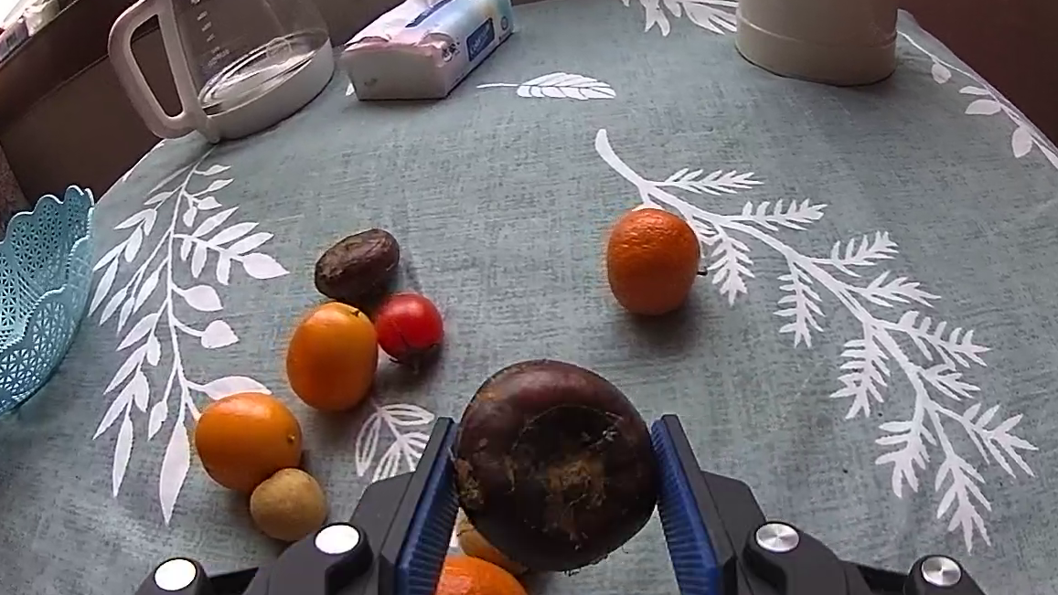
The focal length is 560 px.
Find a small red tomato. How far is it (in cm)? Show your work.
Pixel: (407, 322)
Opposite edges: (384, 301), (431, 352)
Span in the image = sqrt((431 - 384)^2 + (352 - 301)^2) = 69 px
Physical span: about 2.8 cm
Distance from the camera = focal length * physical span / span in the image = 560 * 2.8 / 69 = 22.7 cm
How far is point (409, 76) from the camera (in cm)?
39.0
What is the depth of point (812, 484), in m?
0.158
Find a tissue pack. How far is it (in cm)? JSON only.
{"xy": [422, 45], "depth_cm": 36.9}
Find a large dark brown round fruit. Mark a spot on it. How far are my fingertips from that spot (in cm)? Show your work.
Where the fingertips would meet: at (562, 443), depth: about 12.9 cm
Large dark brown round fruit: at (554, 458), depth: about 10.1 cm
Ahead = object depth - fingertip depth = 10.1 - 12.9 = -2.8 cm
Right of the fingertips: about -0.2 cm
Down from the fingertips: about -0.5 cm
Straight-line distance = sqrt(ahead^2 + right^2 + down^2) = sqrt((-2.8)^2 + (-0.2)^2 + (-0.5)^2) = 2.9 cm
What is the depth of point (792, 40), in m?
0.330
